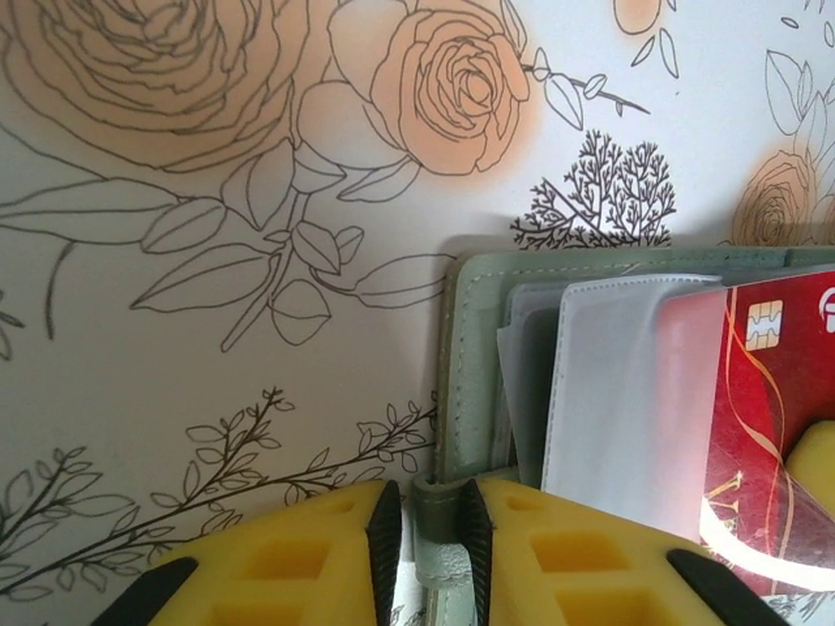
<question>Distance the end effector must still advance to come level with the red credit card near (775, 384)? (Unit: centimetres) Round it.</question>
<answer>3 cm forward.</answer>
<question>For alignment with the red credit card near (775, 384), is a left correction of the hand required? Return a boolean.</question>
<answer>False</answer>
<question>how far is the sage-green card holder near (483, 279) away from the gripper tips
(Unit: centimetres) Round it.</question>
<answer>4 cm, roughly.</answer>
